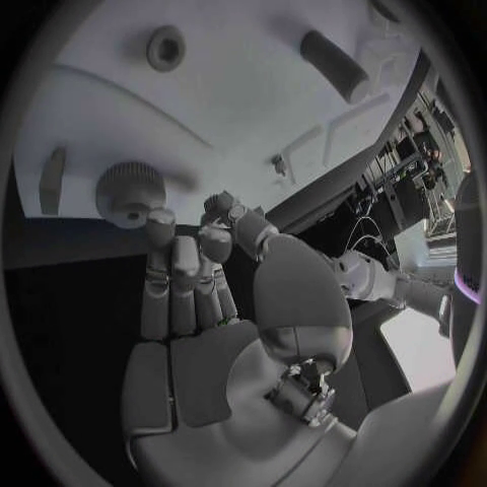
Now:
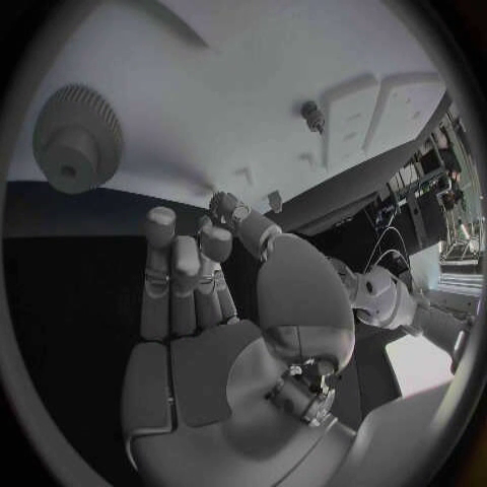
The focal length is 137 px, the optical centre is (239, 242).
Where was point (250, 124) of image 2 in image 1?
[239, 175]
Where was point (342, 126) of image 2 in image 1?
[301, 161]
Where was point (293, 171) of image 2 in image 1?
[270, 192]
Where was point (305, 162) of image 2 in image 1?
[278, 185]
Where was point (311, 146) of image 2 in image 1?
[281, 176]
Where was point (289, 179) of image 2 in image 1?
[268, 197]
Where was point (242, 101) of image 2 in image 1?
[235, 165]
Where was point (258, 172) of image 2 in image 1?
[244, 198]
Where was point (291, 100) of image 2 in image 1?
[263, 157]
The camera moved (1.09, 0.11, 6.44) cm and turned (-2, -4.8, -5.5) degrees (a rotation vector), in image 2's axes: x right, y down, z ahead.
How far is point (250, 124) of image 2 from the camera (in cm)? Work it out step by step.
Same point in image 1: (239, 175)
Lens distortion: too large to triangulate
Estimated depth ≈ 8.5 cm
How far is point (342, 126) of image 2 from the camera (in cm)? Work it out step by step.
Same point in image 1: (301, 161)
Lens distortion: too large to triangulate
Estimated depth ≈ 8.6 cm
